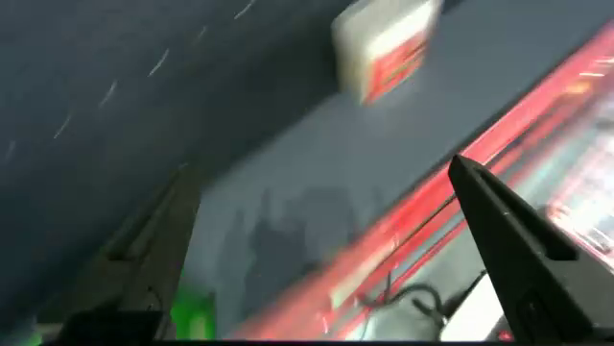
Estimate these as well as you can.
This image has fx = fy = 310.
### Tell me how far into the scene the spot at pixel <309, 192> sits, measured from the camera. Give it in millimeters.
around 328 mm

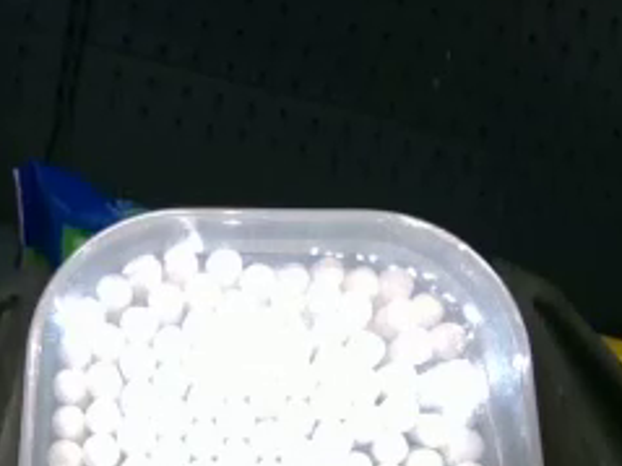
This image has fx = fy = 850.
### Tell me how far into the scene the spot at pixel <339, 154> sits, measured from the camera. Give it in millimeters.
around 678 mm

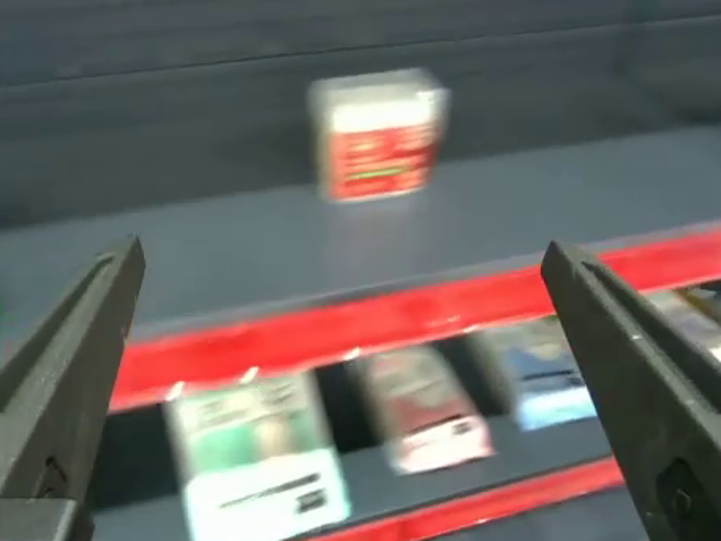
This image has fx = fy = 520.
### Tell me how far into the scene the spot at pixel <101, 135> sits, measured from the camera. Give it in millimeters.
around 527 mm

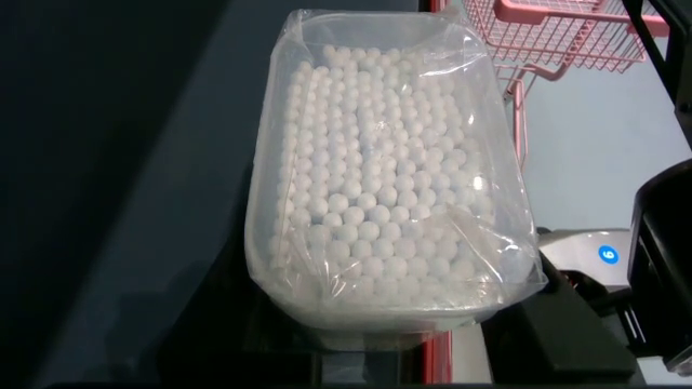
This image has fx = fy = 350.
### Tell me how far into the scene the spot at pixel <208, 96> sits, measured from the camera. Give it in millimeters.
around 207 mm

